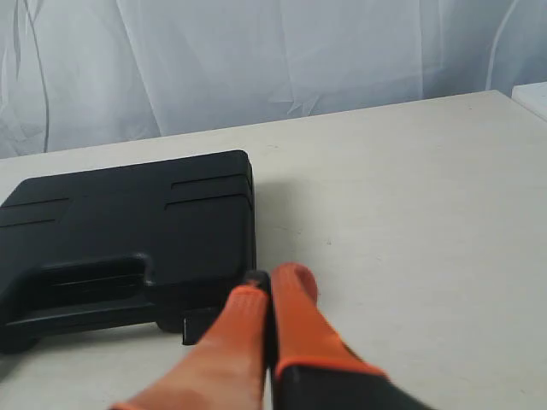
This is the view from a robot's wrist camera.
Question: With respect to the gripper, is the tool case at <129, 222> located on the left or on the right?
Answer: Aligning the TCP with the tool case at <129, 222> requires a shift to the left.

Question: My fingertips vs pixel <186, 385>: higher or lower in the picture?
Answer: The fingertips are higher in the picture.

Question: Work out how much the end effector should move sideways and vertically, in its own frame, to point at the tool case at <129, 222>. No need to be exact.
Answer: The in-plane displacement from the gripper axis to the tool case at <129, 222> amounts to 0.13 metres to the left and 0.10 metres down.

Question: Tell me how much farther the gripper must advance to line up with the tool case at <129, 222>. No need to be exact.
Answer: Counting only the direction the gripper points, the tool case at <129, 222> is ahead of the jaw tips by 0.26 metres.

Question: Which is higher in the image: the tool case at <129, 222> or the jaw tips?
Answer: The tool case at <129, 222> is higher in the image.

